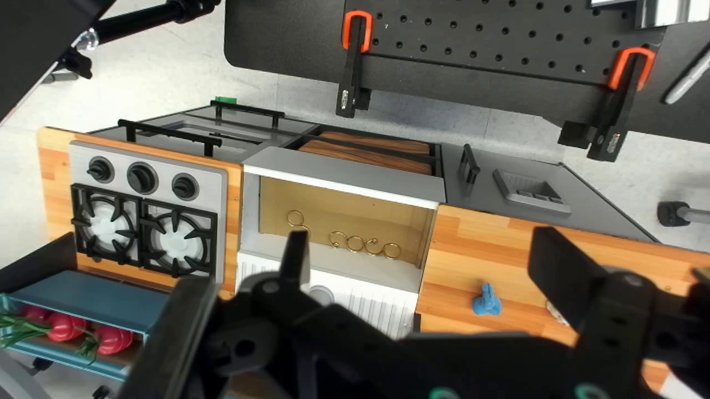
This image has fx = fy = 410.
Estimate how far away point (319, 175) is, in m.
0.721
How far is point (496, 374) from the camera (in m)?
0.084
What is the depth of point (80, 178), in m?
0.753
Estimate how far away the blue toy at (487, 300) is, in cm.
67.0
